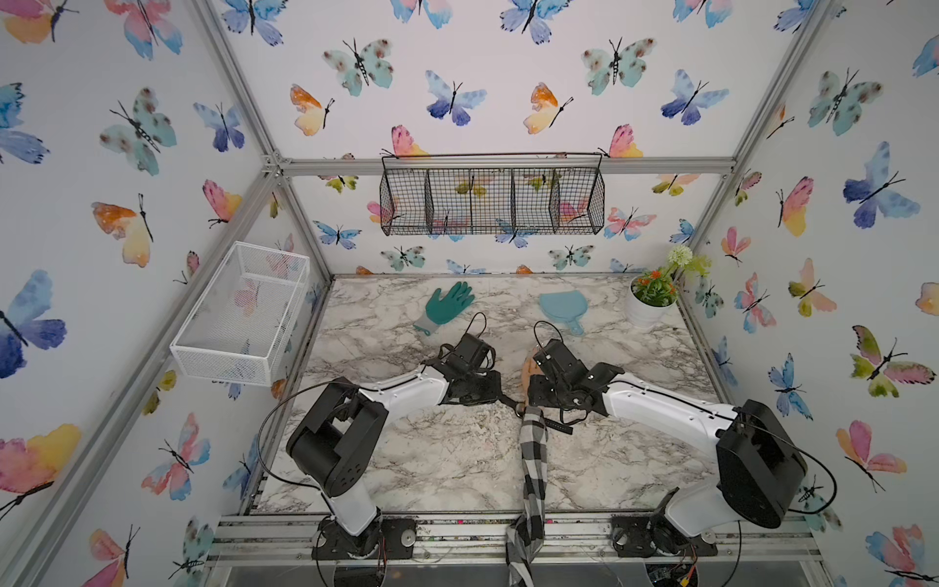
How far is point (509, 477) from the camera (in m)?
0.84
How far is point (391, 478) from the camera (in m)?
0.83
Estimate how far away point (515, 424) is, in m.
0.91
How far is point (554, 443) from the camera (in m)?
0.88
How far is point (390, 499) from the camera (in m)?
0.81
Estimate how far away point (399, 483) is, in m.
0.83
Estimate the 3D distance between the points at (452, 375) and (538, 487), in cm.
32.4
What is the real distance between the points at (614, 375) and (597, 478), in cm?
34.9
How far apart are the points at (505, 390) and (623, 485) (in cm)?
34.5
